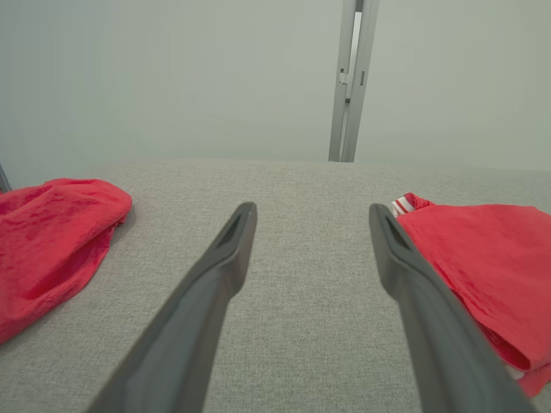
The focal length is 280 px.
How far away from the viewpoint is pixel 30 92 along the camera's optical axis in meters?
0.772

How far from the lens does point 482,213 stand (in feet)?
0.895

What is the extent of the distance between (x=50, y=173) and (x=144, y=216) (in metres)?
0.761

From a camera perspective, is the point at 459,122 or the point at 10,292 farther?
the point at 459,122

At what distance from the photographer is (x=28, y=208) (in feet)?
0.851

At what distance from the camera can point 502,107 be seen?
737 millimetres

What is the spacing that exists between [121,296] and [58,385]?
2.86 inches

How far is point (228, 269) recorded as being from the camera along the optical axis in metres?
0.081

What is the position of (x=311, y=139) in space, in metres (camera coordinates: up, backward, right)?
(0.199, -0.820, 0.107)

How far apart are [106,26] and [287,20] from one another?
439 mm

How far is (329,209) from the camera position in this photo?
0.359m

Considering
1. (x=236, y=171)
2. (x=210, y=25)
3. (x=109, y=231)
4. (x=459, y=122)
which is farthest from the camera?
(x=459, y=122)

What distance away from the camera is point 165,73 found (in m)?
0.740

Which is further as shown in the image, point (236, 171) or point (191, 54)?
point (191, 54)

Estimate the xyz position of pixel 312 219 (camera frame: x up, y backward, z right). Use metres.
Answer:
(-0.016, -0.339, 0.045)

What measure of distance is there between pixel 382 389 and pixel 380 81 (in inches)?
28.82

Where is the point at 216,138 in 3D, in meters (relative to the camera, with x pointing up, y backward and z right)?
(0.198, -0.827, -0.171)

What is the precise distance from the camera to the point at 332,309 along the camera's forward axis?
238 mm

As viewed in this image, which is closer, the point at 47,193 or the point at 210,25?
the point at 47,193

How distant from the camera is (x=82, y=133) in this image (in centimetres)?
83.0

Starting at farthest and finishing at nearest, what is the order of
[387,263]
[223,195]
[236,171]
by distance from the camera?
[236,171] > [223,195] > [387,263]

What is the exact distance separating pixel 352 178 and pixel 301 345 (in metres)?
0.287

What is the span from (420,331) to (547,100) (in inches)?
41.97
